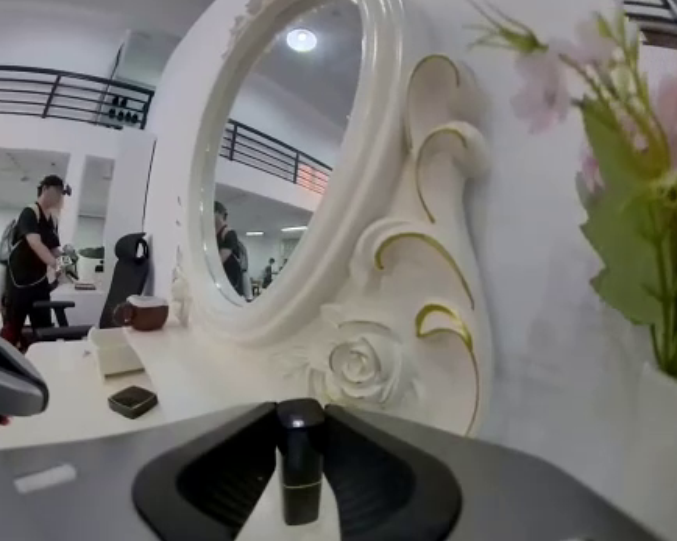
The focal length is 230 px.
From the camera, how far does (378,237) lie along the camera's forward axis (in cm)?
16.9

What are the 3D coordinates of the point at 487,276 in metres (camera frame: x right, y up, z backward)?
(0.108, -0.003, -0.160)

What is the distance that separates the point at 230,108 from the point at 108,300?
4.206ft

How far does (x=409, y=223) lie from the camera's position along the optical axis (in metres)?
0.156

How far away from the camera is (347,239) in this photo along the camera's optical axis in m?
0.182

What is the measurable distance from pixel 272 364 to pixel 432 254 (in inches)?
8.22

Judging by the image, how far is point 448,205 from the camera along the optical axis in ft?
0.485

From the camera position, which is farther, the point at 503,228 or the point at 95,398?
the point at 95,398

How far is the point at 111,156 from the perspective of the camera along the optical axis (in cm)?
217.7

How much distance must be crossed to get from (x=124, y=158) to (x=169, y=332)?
1.584m

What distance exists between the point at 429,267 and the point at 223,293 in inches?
13.96

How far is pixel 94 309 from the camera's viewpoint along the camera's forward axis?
39.36 inches

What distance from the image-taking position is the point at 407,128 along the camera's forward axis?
0.156 m

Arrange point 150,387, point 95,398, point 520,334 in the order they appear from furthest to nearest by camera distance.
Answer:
point 150,387 > point 95,398 > point 520,334

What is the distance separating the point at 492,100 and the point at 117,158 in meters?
1.964

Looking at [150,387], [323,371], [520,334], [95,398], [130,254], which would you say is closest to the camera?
[520,334]

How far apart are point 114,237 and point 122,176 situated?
423mm

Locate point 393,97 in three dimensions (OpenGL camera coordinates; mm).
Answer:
(44, 129, -157)

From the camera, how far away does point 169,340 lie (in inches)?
15.11

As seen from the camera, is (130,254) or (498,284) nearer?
(498,284)

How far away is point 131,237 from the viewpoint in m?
0.976

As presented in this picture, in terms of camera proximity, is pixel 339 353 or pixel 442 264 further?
pixel 339 353

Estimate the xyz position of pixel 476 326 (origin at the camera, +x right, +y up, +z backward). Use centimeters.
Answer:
(8.1, -3.1, -12.8)
